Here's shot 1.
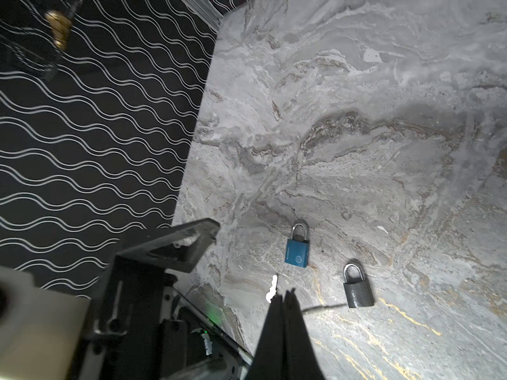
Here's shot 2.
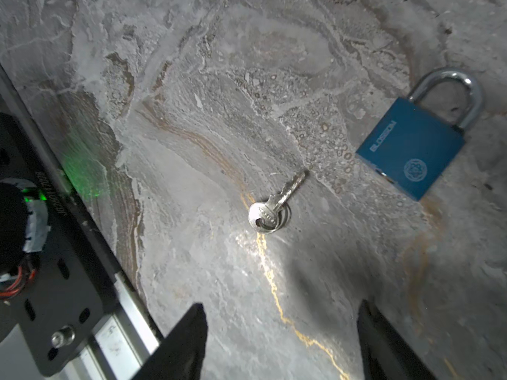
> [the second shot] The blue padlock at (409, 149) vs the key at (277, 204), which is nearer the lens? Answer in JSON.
{"estimate": "blue padlock"}
